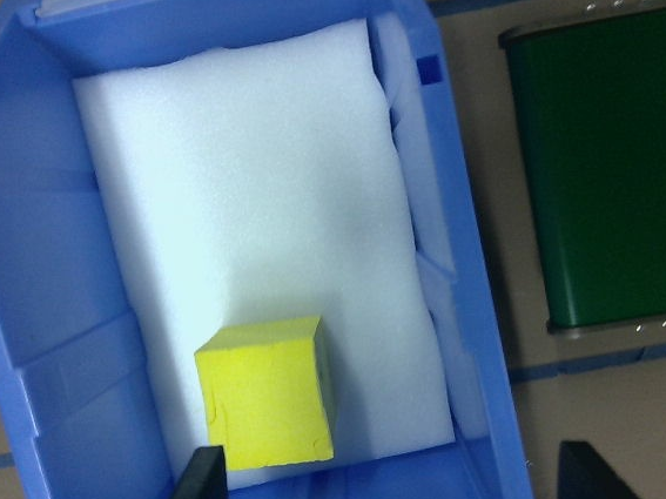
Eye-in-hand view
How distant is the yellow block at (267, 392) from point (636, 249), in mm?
I get 196 mm.
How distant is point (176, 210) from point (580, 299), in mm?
I get 225 mm.
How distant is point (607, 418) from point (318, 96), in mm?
I get 276 mm.
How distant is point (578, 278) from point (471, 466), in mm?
I get 114 mm.
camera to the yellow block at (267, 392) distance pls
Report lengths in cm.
The depth is 26.1 cm.
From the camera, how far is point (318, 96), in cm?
It's roughly 30.8 cm from the lens.
